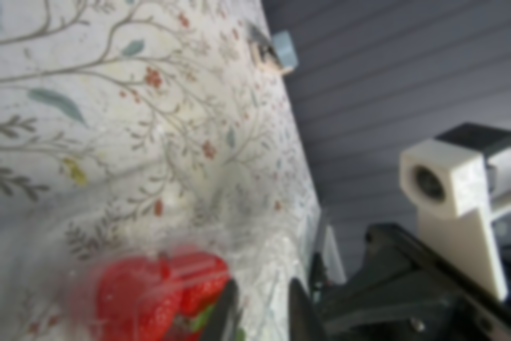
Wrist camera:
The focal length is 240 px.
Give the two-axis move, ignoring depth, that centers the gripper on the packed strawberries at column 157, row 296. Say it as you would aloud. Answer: left: five centimetres, then down: one centimetre
